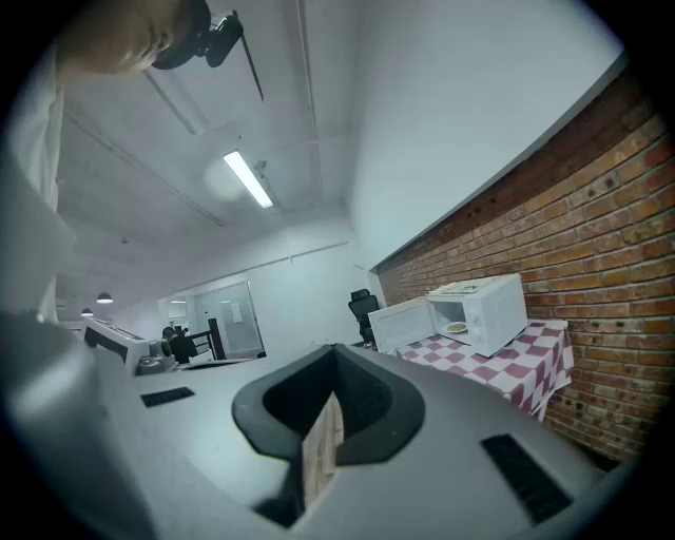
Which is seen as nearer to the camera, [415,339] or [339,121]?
[415,339]

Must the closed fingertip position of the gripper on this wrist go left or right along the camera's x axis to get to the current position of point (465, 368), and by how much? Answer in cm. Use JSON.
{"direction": "right", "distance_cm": 47.1}

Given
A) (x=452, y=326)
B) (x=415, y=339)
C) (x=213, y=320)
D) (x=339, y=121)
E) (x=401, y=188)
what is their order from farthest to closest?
(x=213, y=320)
(x=339, y=121)
(x=401, y=188)
(x=415, y=339)
(x=452, y=326)

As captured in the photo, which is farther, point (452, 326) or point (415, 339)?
point (415, 339)

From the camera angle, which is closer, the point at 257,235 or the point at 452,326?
the point at 452,326

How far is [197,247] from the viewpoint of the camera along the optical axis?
3.309m

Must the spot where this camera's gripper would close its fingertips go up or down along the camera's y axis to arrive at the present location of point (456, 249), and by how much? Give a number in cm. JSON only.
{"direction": "up", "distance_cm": 17.1}

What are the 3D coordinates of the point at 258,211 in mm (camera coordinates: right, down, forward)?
(-1857, -1281, 3386)

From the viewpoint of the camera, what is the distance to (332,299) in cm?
320.9

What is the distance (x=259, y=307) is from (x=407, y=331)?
3178mm

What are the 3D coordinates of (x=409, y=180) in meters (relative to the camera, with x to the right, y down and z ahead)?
(0.531, -0.638, 1.047)

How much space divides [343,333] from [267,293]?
5.930 ft

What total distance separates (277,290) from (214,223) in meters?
2.190

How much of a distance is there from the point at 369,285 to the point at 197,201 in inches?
148.31

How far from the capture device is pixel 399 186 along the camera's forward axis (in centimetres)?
121.1

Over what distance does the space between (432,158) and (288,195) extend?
2.833m

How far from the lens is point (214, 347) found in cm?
274.0

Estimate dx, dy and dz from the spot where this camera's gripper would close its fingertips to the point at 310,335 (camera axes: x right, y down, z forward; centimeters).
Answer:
(-56.3, 137.4, 296.9)

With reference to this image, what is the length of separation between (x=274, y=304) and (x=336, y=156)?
3.018m

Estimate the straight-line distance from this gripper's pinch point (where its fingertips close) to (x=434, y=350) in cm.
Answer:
82.7

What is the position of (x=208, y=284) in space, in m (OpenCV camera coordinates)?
(-3.225, 0.447, 3.290)

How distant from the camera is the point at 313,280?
10.737 feet

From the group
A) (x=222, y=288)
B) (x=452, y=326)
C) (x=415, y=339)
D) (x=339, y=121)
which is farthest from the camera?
(x=222, y=288)

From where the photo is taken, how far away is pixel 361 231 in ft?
9.396

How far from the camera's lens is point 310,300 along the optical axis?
320.4 centimetres

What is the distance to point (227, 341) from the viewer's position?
3.134 meters

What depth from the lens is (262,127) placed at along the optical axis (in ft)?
4.781
